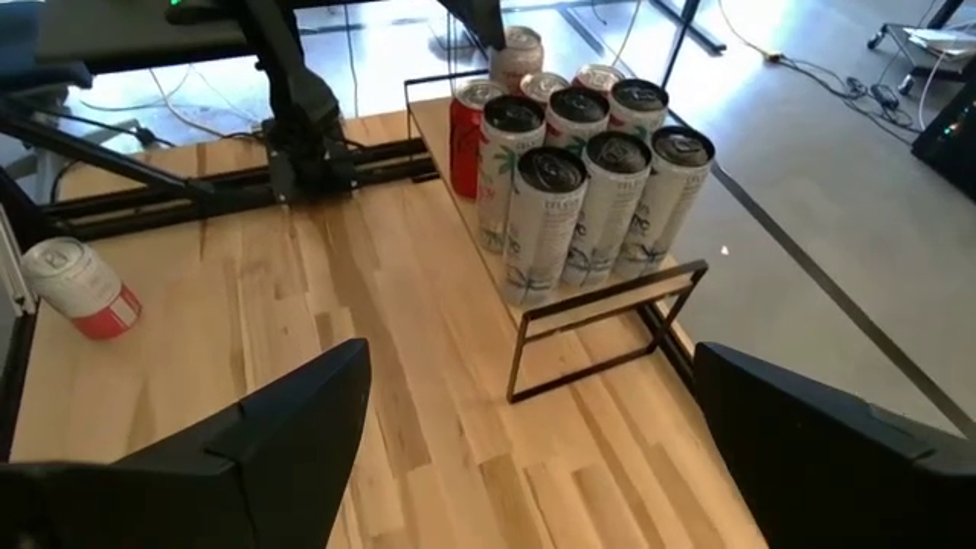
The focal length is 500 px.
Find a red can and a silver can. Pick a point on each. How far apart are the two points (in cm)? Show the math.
Red can: at (462, 165), depth ≈ 54.7 cm
Silver can: at (682, 147), depth ≈ 41.8 cm
Offset in the image plane ≈ 19.6 cm
Depth offset = 54.7 − 41.8 = 12.9 cm
Distance = √(offset in the image plane² + depth offset²) = √(19.6² + 12.9²) = 23.5 cm
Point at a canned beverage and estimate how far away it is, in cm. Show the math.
Position in the image: (551, 176)
Edges: (509, 221), (572, 232)
Size in the image = √((572 − 509)² + (232 − 221)²) = 64 px
Real size ≈ 5.3 cm
Depth = focal length × real size ÷ size in the image = 500 × 5.3 ÷ 64 = 41.4 cm
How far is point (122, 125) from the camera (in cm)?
205.2
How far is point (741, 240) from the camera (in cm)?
199.0
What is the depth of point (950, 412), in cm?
157.5
